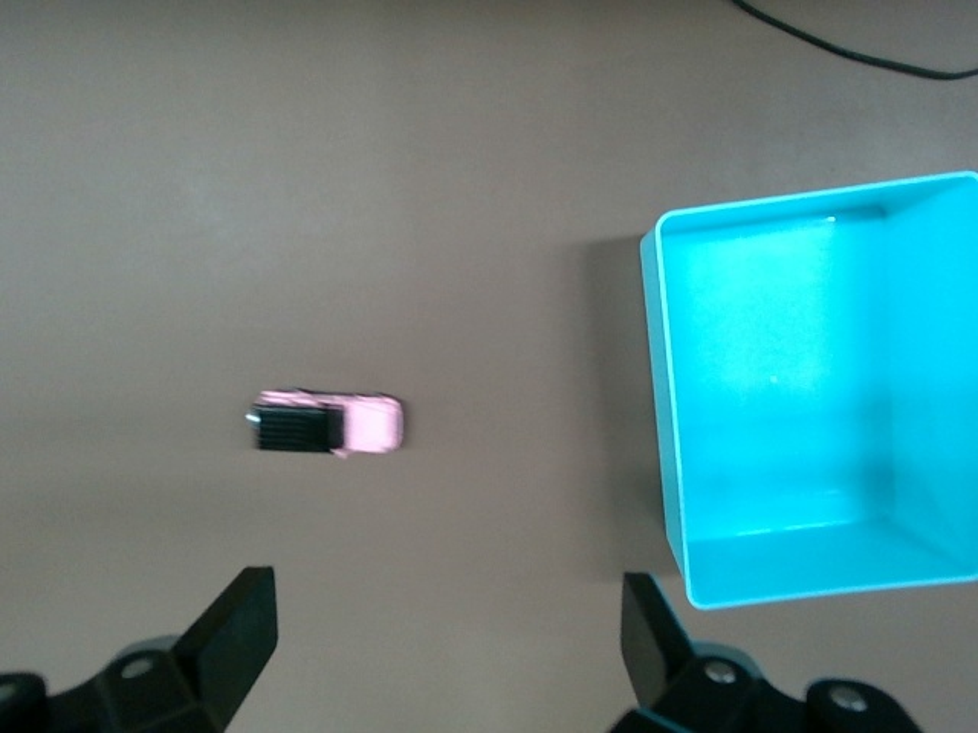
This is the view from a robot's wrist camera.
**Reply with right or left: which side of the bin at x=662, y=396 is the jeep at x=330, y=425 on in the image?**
left

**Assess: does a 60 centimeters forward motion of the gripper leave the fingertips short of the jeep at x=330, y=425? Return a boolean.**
false

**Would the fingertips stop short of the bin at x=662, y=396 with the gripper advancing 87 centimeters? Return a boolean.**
false

